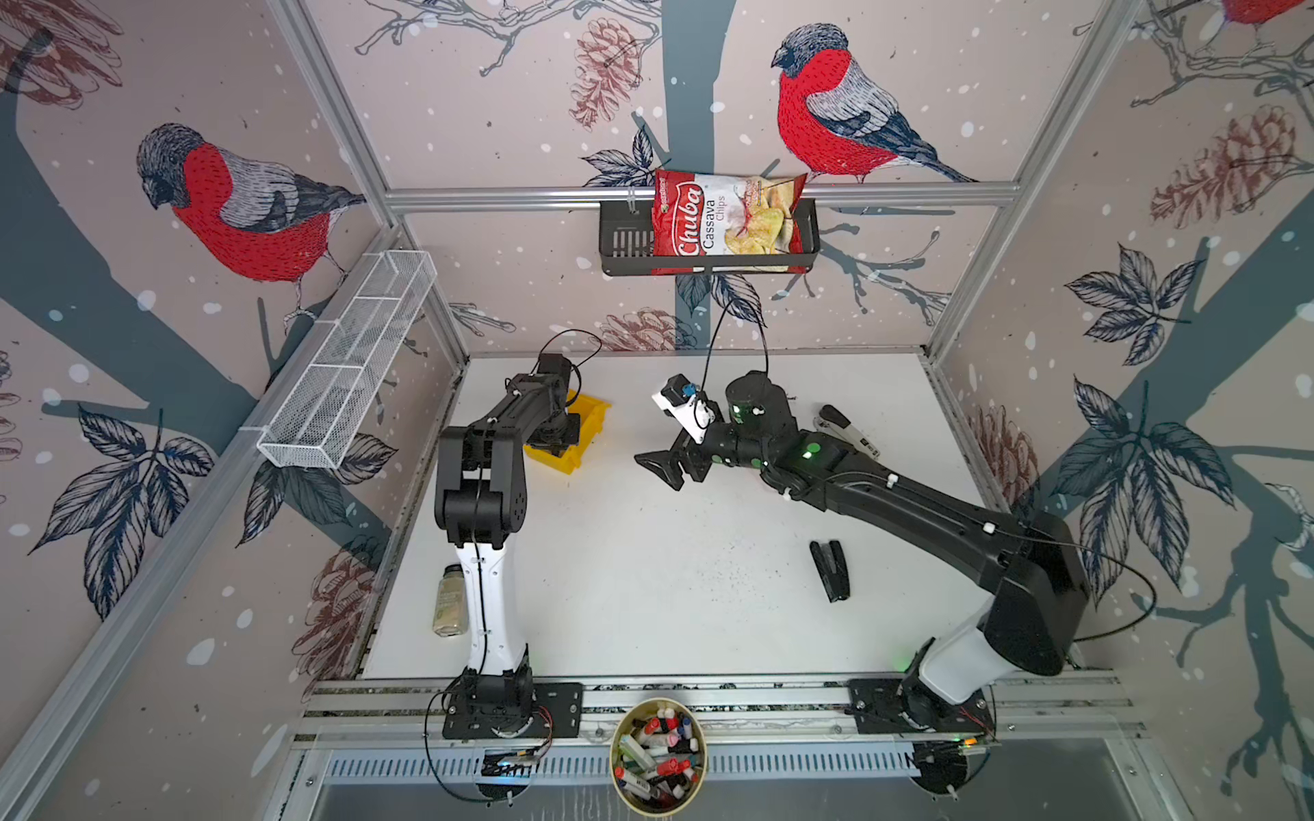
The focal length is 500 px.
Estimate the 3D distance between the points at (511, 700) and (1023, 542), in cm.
62.5
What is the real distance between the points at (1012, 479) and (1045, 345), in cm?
27.4
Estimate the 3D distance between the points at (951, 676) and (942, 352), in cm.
85.4
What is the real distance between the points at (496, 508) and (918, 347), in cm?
112.0
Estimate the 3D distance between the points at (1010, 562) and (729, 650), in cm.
50.1
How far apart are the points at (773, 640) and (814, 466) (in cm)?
43.1
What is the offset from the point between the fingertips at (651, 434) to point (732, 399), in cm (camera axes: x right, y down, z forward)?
10.4, -5.4, -15.8
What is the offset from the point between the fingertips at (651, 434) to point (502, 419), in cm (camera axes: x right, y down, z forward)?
-18.9, -2.9, -10.3
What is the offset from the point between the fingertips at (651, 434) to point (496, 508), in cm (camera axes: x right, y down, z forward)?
-17.2, 7.2, -17.4
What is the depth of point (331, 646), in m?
0.811
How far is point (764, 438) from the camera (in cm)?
59.0
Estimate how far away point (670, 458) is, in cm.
65.3
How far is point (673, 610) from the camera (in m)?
0.872
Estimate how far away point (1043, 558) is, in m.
0.479
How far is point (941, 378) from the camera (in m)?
1.239
